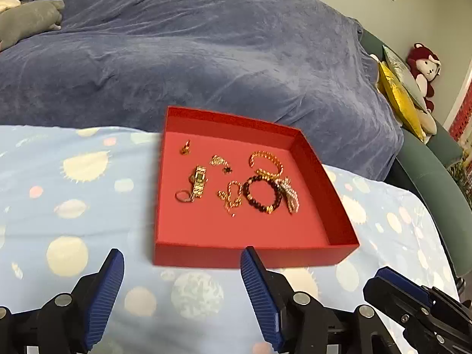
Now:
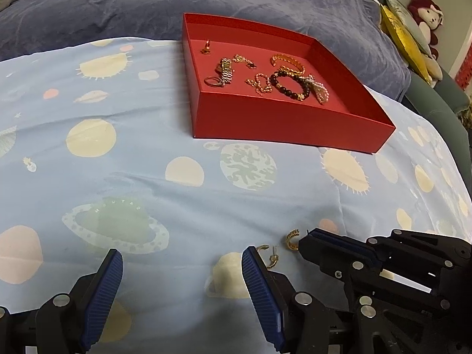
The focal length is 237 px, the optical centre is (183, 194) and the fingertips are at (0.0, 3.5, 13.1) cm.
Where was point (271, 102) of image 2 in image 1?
[221, 250]
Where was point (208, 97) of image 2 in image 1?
[163, 246]
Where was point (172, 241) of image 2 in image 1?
out of view
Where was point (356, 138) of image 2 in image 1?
[314, 259]
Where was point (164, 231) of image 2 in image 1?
[119, 349]
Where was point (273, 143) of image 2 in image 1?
[227, 270]
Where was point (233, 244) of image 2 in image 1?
out of view
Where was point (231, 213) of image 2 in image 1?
[173, 339]
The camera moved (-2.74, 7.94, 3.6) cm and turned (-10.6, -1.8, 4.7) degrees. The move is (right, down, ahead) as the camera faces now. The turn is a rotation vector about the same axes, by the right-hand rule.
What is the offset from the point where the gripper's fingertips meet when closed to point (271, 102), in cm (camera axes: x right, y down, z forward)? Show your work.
Match in image 1: (221, 250)
Lens distortion: too large to triangulate
Estimated depth ≈ 16.8 cm
Right of the camera ≈ 6.9 cm
Down from the camera ≈ -7.3 cm
From the fingertips = (right, down, depth) - fingertips = (6.9, -7.3, 16.8) - (0.0, 3.5, 13.1) = (6.9, -10.8, 3.7) cm
Between the fingers? no
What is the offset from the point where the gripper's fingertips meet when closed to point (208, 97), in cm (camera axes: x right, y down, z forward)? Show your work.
Match in image 1: (163, 246)
Lens distortion: too large to triangulate
Estimated depth ≈ 16.4 cm
Right of the camera ≈ 1.9 cm
Down from the camera ≈ -7.2 cm
From the fingertips = (right, down, depth) - fingertips = (1.9, -7.2, 16.4) - (0.0, 3.5, 13.1) = (1.9, -10.7, 3.3) cm
Between the fingers? no
